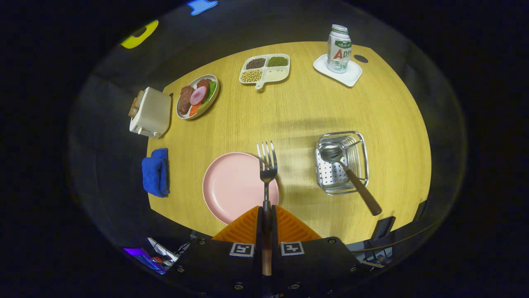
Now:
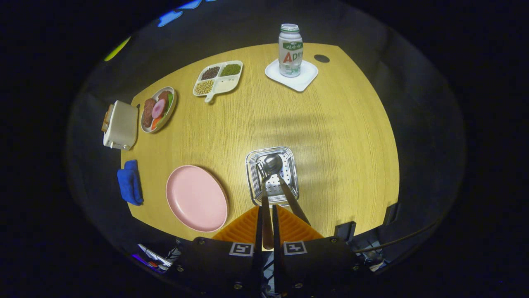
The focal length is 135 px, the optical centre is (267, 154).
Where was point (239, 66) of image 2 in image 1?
[286, 59]
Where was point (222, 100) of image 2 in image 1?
[273, 89]
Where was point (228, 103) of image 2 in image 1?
[280, 92]
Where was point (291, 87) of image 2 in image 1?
[341, 82]
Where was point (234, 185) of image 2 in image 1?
[287, 175]
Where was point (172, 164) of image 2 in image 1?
[213, 152]
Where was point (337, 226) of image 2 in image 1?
[379, 221]
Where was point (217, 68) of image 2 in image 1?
[262, 60]
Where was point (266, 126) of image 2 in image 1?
[322, 116]
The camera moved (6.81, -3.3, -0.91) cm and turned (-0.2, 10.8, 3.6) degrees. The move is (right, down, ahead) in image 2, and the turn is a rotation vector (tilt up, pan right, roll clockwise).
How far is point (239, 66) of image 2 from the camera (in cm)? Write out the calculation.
In image 1: (286, 59)
Lens distortion: too large to triangulate
Depth by eye: about 35.5 cm
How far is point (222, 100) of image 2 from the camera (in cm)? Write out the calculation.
In image 1: (273, 89)
Lens distortion: too large to triangulate
Depth by eye: about 35.0 cm
